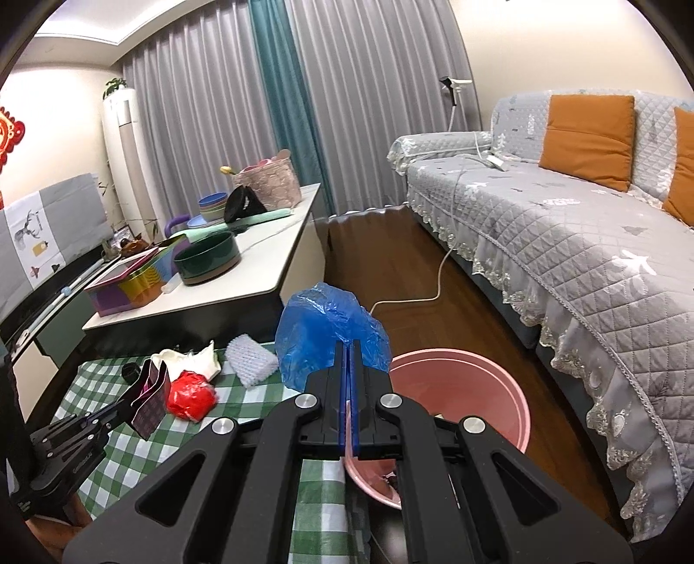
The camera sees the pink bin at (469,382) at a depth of 14.5 inches.
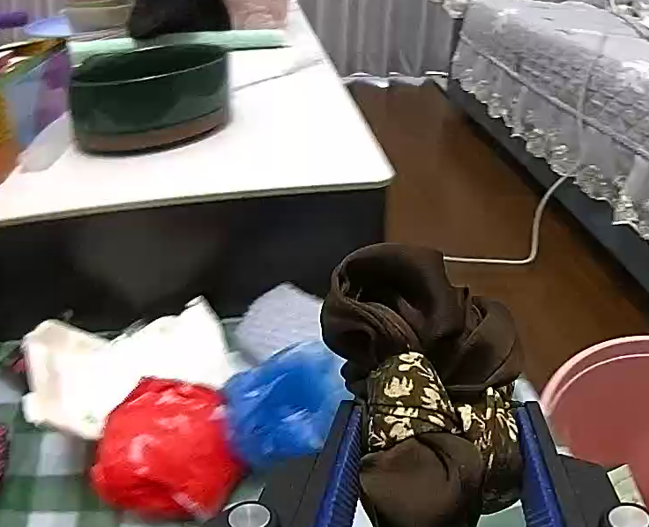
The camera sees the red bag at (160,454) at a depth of 9.7 inches.
